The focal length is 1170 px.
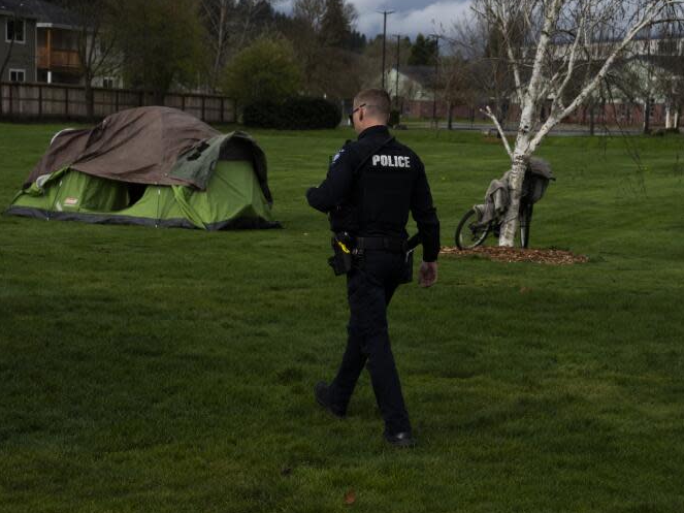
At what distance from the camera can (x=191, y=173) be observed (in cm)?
1868

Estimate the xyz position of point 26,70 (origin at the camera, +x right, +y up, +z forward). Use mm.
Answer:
(-18488, 10879, 68810)

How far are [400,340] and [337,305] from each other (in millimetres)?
1780

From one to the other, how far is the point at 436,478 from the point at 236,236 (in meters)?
12.2

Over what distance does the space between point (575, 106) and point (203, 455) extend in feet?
36.4

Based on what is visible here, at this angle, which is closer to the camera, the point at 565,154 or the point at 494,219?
the point at 494,219

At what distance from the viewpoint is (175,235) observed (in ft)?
57.6

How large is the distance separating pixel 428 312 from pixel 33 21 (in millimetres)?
62515

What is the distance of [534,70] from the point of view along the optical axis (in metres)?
15.9

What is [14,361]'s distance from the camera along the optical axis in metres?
8.29

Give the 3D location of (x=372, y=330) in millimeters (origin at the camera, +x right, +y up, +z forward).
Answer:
(173, -416, 6553)

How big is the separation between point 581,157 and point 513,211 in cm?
2699

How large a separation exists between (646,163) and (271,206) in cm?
2281

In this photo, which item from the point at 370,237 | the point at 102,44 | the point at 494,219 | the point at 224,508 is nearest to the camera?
the point at 224,508

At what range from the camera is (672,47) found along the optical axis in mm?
14824

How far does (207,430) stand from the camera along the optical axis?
264 inches

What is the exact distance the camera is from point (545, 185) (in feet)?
54.9

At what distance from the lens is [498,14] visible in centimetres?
1665

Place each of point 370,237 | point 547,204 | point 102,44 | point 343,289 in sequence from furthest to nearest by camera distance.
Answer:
point 102,44
point 547,204
point 343,289
point 370,237

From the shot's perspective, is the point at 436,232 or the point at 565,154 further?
the point at 565,154

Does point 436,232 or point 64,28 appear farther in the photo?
point 64,28

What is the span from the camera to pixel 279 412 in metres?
7.19

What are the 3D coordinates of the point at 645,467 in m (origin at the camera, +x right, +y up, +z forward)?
(1.62, -1.12, 6.22)
